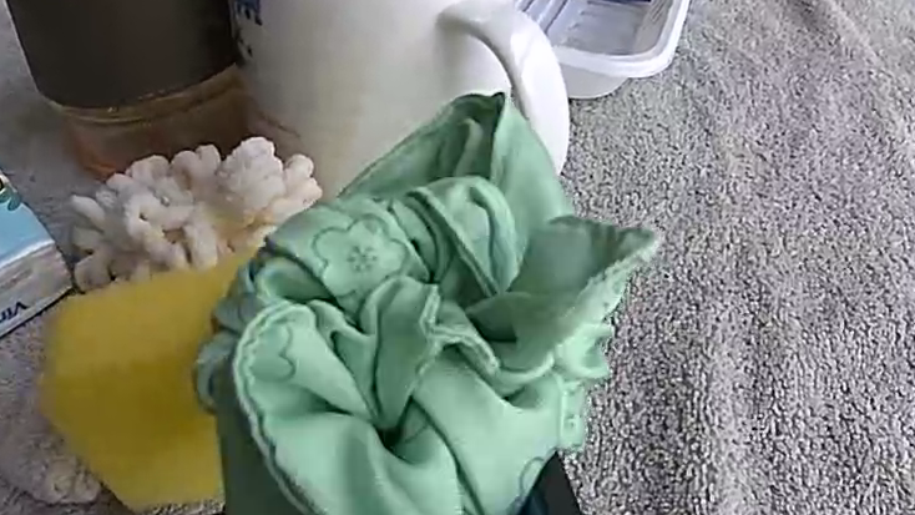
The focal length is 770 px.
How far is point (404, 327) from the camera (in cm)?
10.4
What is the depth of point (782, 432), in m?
0.190
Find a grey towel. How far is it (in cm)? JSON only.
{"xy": [855, 420], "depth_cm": 18.9}
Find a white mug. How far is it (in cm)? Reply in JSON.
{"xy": [349, 43], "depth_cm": 19.6}
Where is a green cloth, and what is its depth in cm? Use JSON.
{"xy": [405, 353], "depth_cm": 10.1}
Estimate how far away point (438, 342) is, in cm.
10.1
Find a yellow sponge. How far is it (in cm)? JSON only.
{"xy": [115, 392], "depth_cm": 14.9}
